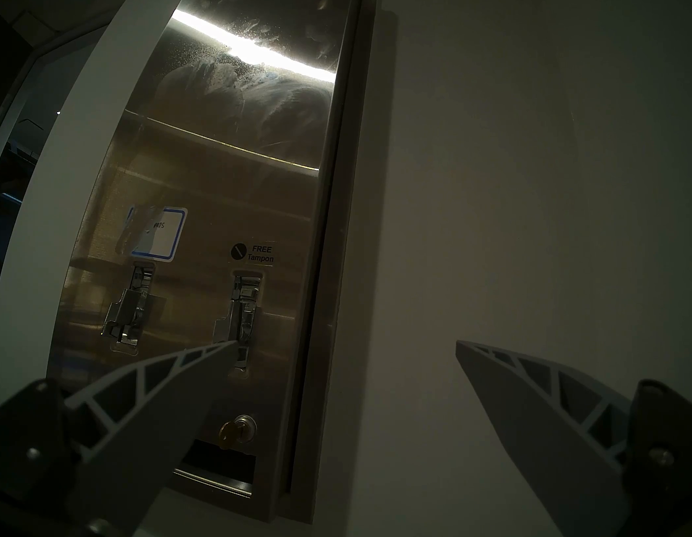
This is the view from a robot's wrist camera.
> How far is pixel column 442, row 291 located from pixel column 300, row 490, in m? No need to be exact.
0.23 metres
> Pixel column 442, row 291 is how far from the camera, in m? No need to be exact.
0.31 metres
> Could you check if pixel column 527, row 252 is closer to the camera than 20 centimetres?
no
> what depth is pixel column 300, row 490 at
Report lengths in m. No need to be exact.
0.28 metres
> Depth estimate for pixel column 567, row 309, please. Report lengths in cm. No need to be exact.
28 centimetres
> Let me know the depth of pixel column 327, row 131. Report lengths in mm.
314 millimetres
